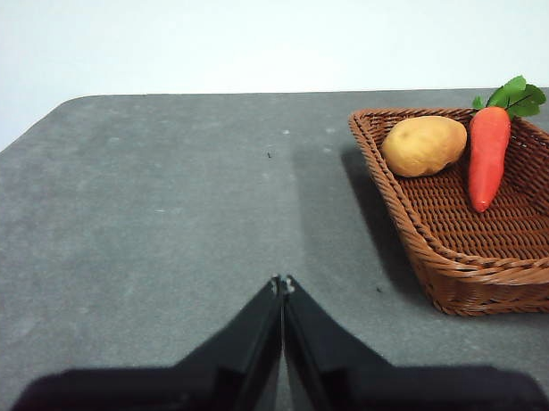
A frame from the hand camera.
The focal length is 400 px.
From the camera, how far is the spot at column 20, row 165?
[A] 487 millimetres
[B] 247 millimetres
[C] 347 millimetres
[D] 175 millimetres
-> A
how far between the spot at column 117, row 26 and the spot at column 267, row 240
[A] 323 millimetres
[B] 527 millimetres
[C] 197 millimetres
-> B
Of the two, the spot at column 394, row 291 and the spot at column 203, row 94, which one is farther back?
[A] the spot at column 394, row 291
[B] the spot at column 203, row 94
-> B
Tell which is farther away: the spot at column 40, row 322 or the spot at column 117, row 26.
[A] the spot at column 40, row 322
[B] the spot at column 117, row 26
-> B
Does the spot at column 129, row 236 sit beyond the 200 millimetres mark from the camera?
[A] Yes
[B] No
-> A
Estimate how far the spot at column 40, row 322 lies from the spot at column 203, row 94 in the physical scene.
[A] 3936 millimetres
[B] 1058 millimetres
[C] 2041 millimetres
[D] 549 millimetres
-> D
